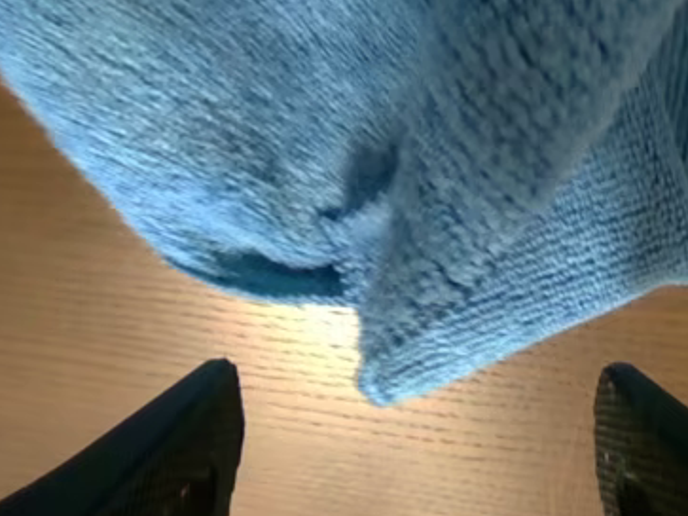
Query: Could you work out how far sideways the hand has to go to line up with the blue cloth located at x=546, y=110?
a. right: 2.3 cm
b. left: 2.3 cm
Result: a
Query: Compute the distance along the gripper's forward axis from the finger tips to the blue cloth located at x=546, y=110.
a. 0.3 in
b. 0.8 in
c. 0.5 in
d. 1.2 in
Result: d
